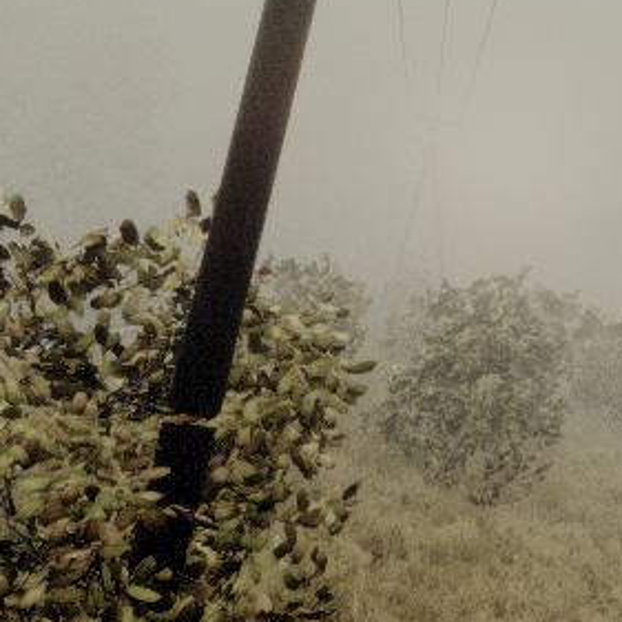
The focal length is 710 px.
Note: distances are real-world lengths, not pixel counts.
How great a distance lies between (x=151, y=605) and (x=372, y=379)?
14.8 m

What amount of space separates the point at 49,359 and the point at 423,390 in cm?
707

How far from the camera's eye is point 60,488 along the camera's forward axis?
136 inches

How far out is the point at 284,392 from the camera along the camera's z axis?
4.42 m

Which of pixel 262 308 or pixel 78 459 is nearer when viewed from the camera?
pixel 78 459

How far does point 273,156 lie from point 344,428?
9.70 metres

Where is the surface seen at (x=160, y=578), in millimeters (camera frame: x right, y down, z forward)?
(-697, 1334, 3930)

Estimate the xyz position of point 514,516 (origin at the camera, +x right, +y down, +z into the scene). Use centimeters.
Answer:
(309, 306, 1040)

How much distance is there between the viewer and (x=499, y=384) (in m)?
10.6

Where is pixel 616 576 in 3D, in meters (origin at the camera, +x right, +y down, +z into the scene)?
(3.79, 3.28, 8.40)

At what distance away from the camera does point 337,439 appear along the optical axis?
488 cm

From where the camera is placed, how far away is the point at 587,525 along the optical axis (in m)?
9.89

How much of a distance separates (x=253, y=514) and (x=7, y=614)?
3.80 feet

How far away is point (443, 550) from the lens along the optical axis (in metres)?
8.79

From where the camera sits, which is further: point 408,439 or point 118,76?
point 118,76

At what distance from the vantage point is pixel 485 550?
8687 mm

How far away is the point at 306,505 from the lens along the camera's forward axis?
15.1 feet

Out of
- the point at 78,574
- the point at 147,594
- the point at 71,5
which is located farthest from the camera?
the point at 71,5

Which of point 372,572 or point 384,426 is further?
point 384,426

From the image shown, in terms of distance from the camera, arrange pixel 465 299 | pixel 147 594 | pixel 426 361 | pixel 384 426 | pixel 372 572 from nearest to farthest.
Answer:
pixel 147 594
pixel 372 572
pixel 426 361
pixel 384 426
pixel 465 299
